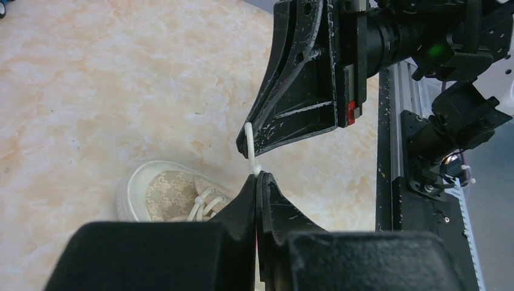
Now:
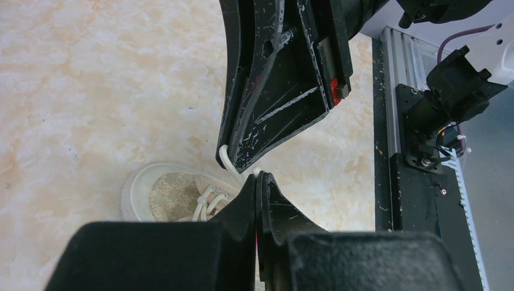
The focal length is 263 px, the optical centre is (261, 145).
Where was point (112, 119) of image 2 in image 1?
[119, 116]
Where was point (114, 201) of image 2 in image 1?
[110, 195]
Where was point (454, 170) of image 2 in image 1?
[457, 199]
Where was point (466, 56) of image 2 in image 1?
[474, 83]
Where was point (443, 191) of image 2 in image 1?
[447, 219]
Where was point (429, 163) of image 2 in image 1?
[432, 189]
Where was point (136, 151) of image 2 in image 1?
[139, 149]
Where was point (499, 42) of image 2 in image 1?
[508, 72]
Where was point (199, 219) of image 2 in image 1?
[195, 219]
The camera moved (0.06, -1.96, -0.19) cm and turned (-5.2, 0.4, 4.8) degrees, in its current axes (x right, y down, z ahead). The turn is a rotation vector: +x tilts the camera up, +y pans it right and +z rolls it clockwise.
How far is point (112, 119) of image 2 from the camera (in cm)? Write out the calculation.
Same point in image 1: (119, 116)
Lens distortion: small
Without the rotation = (119, 116) rotated by (5.2, -0.4, -4.8) degrees = (112, 104)
Shift in y = 104 − 119 = -15 px
Pixels from centre = 104 − 145 = -41 px
Depth = (focal length × move down − pixels from centre × move ahead) ÷ shift = (263 × (-1.96) − (-41) × (-0.19)) ÷ (-15) = (-515.48 − 7.79) ÷ (-15) = -523.27 ÷ (-15) = 34.9 cm
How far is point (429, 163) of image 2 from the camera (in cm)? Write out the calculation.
Same point in image 1: (432, 189)
Lens distortion: small
Without the rotation = (432, 189) rotated by (5.2, -0.4, -4.8) degrees = (430, 151)
Shift in y = 151 − 163 = -12 px
Pixels from centre = 151 − 145 = 6 px
Depth = (focal length × move down − pixels from centre × move ahead) ÷ shift = (263 × (-1.96) − 6 × (-0.19)) ÷ (-12) = (-515.48 − (-1.14)) ÷ (-12) = -514.34 ÷ (-12) = 42.9 cm
